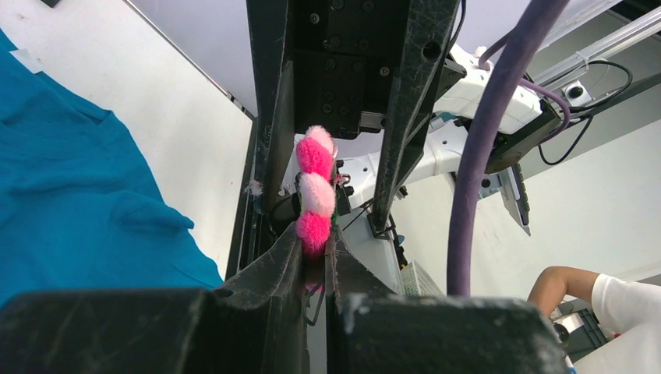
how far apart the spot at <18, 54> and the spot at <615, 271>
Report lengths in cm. Best guess: 260 cm.
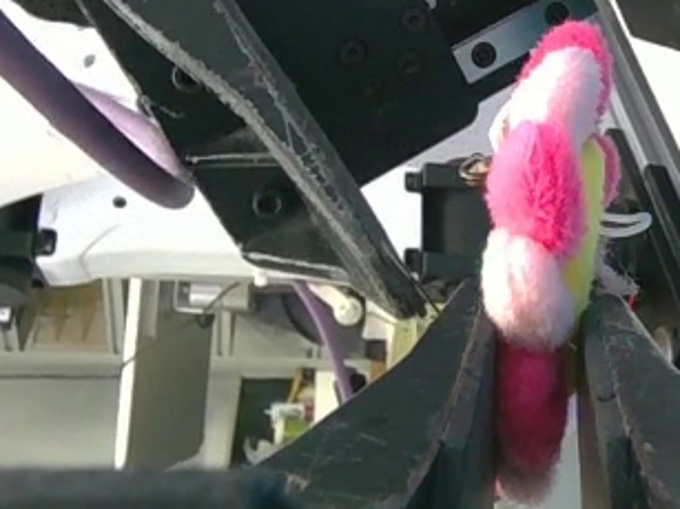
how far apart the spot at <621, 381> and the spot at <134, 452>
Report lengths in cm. Best guess: 112 cm.
